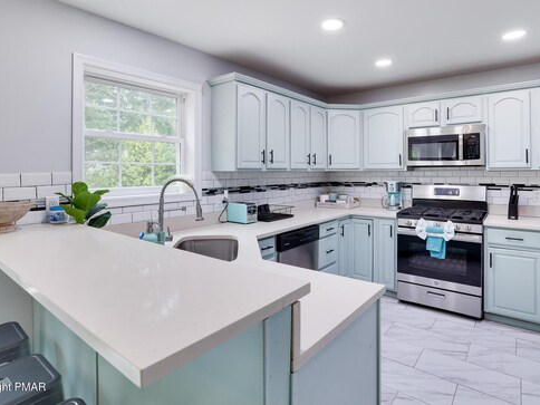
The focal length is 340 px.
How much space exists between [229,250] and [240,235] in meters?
0.15

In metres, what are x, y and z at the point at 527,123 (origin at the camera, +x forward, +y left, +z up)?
(3.10, -2.40, 0.74)

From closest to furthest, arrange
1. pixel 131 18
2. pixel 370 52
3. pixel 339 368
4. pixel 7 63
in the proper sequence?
pixel 339 368 → pixel 7 63 → pixel 131 18 → pixel 370 52

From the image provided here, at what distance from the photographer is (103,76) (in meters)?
2.41

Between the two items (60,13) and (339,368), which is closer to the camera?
(339,368)

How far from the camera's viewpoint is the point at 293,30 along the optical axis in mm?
2555

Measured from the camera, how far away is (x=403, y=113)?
3794mm

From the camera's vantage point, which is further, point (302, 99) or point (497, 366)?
point (302, 99)

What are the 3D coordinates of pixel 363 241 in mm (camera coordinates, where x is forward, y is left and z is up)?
(3813, -1055, -440)

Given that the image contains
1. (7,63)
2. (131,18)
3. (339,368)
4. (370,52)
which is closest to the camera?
(339,368)

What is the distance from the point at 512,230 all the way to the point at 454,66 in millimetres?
1685

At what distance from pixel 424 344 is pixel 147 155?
2674 mm

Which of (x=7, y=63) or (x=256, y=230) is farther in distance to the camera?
(x=256, y=230)

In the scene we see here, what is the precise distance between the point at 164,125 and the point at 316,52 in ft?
4.83

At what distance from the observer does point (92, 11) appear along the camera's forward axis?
2.26 meters

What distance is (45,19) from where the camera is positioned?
82.0 inches

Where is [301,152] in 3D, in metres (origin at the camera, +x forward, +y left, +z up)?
(3.77, -0.36, 0.56)

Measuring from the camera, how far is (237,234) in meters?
2.60

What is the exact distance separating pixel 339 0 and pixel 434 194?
2526mm

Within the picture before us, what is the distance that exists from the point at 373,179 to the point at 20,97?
143 inches

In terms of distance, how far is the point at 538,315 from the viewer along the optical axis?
9.30ft

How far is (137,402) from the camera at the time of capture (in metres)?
1.12

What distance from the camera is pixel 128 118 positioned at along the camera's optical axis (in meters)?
2.63
